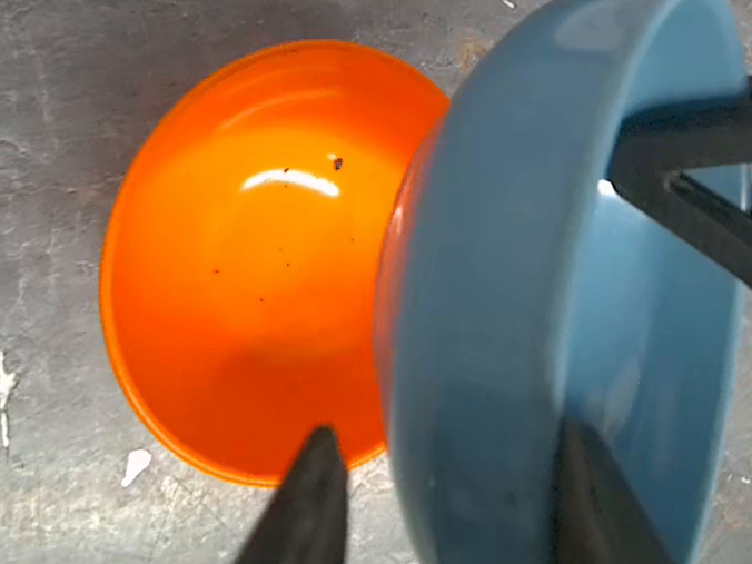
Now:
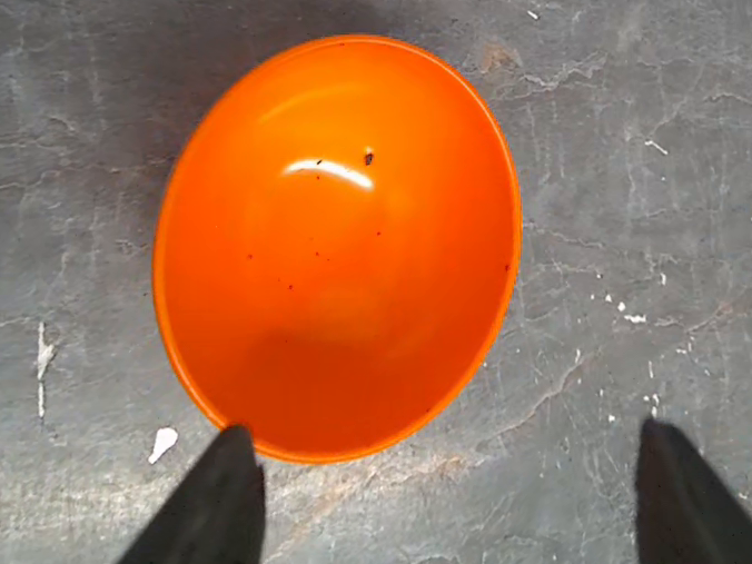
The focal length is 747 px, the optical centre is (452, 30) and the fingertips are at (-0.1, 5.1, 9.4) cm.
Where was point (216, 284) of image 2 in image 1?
[174, 304]
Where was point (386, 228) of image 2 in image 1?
[358, 234]
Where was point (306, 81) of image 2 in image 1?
[266, 88]
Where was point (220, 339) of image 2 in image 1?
[180, 361]
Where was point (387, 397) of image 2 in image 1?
[363, 411]
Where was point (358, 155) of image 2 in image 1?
[324, 161]
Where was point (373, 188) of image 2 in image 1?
[339, 195]
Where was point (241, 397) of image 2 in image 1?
[203, 419]
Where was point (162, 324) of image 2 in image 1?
[112, 350]
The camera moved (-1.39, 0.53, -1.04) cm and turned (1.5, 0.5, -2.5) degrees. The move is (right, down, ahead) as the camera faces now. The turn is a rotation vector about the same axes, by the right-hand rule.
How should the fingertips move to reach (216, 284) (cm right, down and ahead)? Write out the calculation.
Match in image 1: (174, 304)
Lens distortion: small
With the camera's turn undone = (174, 304) rotated by (-1.5, -0.5, 2.5) degrees = (151, 315)
Disparity in x = 151 − 216 = -65 px
Pixels from centre = 151 − 452 = -301 px
Depth = (focal length × move right − pixels from centre × move ahead) / disparity = (747 × (-1.39) − (-301) × (-1.04)) / (-65) = (-1038.33 − 313.04) / (-65) = -1351.37 / (-65) = 20.8 cm
Right of the camera ≈ -6.6 cm
Down from the camera ≈ 6.6 cm
Offset = (right, down, depth) − fingertips = (-6.6, 6.6, 20.8) − (-0.1, 5.1, 9.4) = (-6.5, 1.5, 11.4) cm
Would closing now pinch that exact spot? no
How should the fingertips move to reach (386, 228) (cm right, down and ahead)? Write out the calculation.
Match in image 1: (358, 234)
Lens distortion: small
With the camera's turn undone = (358, 234) rotated by (-1.5, -0.5, 2.5) degrees = (341, 251)
Disparity in x = 341 − 386 = -45 px
Pixels from centre = 341 − 452 = -111 px
Depth = (focal length × move right − pixels from centre × move ahead) / disparity = (747 × (-1.39) − (-111) × (-1.04)) / (-45) = (-1038.33 − 115.44) / (-45) = -1153.77 / (-45) = 25.6 cm
Right of the camera ≈ -2.3 cm
Down from the camera ≈ 6.4 cm
Offset = (right, down, depth) − fingertips = (-2.3, 6.4, 25.6) − (-0.1, 5.1, 9.4) = (-2.2, 1.3, 16.2) cm
Would closing now pinch that exact spot? no
